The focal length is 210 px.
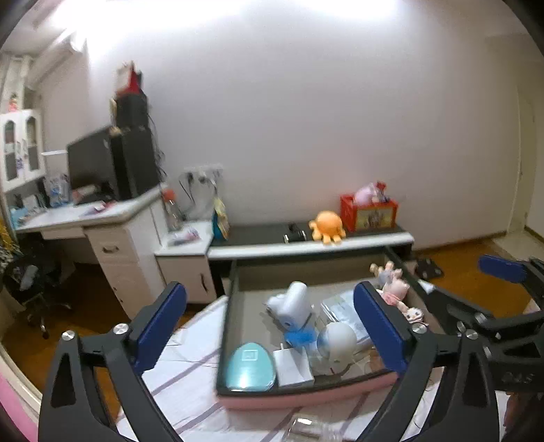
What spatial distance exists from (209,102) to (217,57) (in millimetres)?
299

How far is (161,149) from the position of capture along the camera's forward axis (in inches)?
45.59

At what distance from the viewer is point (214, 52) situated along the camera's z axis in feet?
3.104

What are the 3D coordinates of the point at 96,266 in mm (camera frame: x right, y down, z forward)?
(-1708, 443, 1537)

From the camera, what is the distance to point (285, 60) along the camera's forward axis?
0.992m

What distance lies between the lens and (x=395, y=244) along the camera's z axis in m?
1.023

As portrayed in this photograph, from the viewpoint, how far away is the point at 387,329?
0.233 feet

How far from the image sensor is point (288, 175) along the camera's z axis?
1.260 meters

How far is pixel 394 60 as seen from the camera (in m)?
0.963

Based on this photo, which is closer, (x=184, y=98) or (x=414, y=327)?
(x=414, y=327)

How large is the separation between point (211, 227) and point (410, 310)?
1145 millimetres

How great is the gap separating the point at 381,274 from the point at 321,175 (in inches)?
40.79

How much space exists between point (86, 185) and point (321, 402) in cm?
163.4

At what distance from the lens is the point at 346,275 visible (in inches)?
14.10

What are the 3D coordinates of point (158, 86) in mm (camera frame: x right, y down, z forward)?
(-700, -838, 999)

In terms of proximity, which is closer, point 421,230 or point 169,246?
point 169,246

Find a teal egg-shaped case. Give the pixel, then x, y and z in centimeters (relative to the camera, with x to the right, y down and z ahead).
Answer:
(251, 368), at (-2.1, 15.4, 18.5)

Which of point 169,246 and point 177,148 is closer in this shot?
point 169,246
